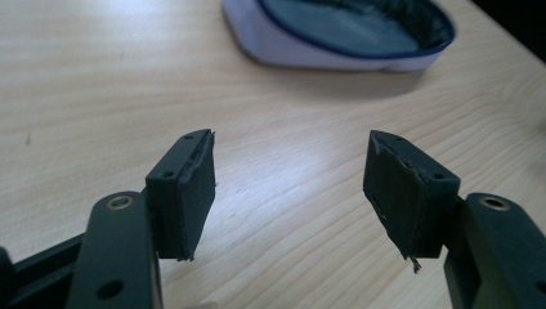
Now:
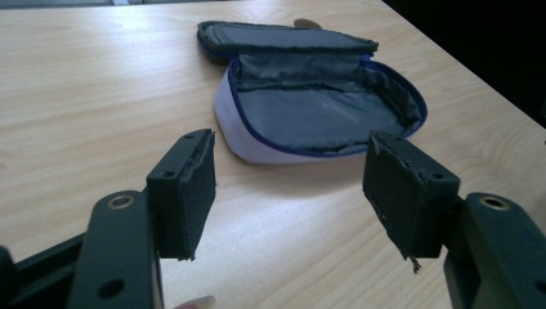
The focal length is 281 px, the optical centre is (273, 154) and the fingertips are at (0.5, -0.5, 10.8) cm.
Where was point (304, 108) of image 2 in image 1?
[322, 22]
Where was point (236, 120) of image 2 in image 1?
[250, 7]
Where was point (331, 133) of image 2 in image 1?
[349, 46]
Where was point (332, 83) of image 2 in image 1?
[353, 2]
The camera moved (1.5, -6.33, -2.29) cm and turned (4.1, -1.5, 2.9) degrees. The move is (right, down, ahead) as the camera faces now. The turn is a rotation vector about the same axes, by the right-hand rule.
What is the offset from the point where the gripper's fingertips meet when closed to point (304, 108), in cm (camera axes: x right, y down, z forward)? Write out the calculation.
In image 1: (322, 22)
Lens distortion: small
With the camera's turn undone = (322, 22) rotated by (-4.1, 1.5, -2.9) degrees = (322, 43)
Shift in y = 43 - 108 = -65 px
Pixels from centre = 43 - 154 = -111 px
Depth = (focal length * move down - pixels from centre * move ahead) / shift = (281 * (-6.33) - (-111) * (-2.29)) / (-65) = (-1778.73 - 254.19) / (-65) = -2032.92 / (-65) = 31.3 cm
Right of the camera = (x - centre x) * depth / focal length = (304 - 273) * 31.3 / 281 = 3.5 cm
Down from the camera = (y - centre y) * depth / focal length = (108 - 154) * 31.3 / 281 = -5.1 cm
Offset = (right, down, depth) - fingertips = (3.5, -5.1, 31.3) - (0.5, -0.5, 10.8) = (3.0, -4.6, 20.5) cm
Would closing now pinch that exact spot? no
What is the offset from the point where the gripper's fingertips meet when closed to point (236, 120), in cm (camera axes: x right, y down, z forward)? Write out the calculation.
In image 1: (250, 7)
Lens distortion: small
With the camera's turn undone = (250, 7) rotated by (-4.1, 1.5, -2.9) degrees = (251, 33)
Shift in y = 33 - 120 = -87 px
Pixels from centre = 33 - 154 = -121 px
Depth = (focal length * move down - pixels from centre * move ahead) / shift = (281 * (-6.33) - (-121) * (-2.29)) / (-87) = (-1778.73 - 277.09) / (-87) = -2055.82 / (-87) = 23.6 cm
Right of the camera = (x - centre x) * depth / focal length = (236 - 273) * 23.6 / 281 = -3.1 cm
Down from the camera = (y - centre y) * depth / focal length = (120 - 154) * 23.6 / 281 = -2.9 cm
Offset = (right, down, depth) - fingertips = (-3.1, -2.9, 23.6) - (0.5, -0.5, 10.8) = (-3.6, -2.4, 12.8) cm
Would closing now pinch that exact spot? no
